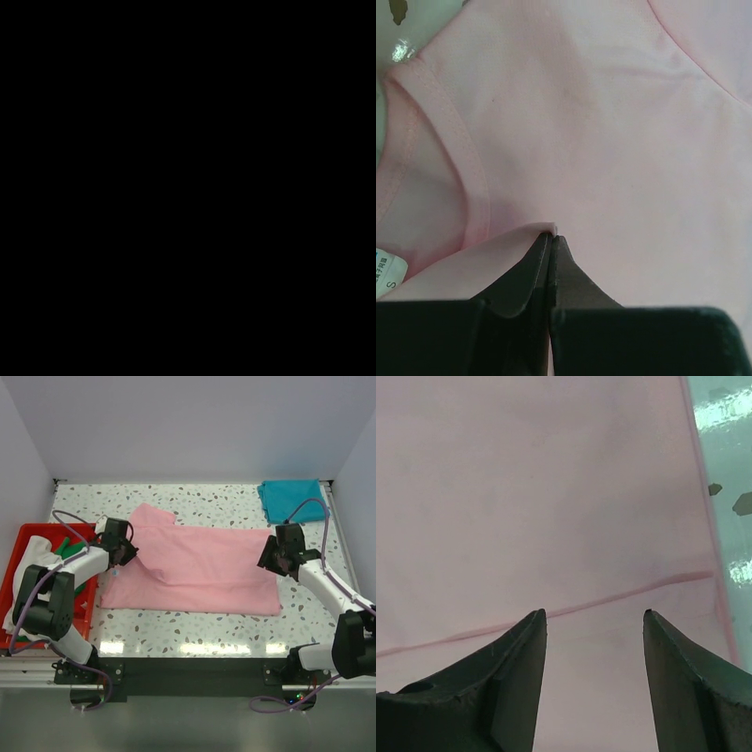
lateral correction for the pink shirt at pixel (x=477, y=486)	0.073 m left
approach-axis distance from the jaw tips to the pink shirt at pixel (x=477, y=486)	0.107 m
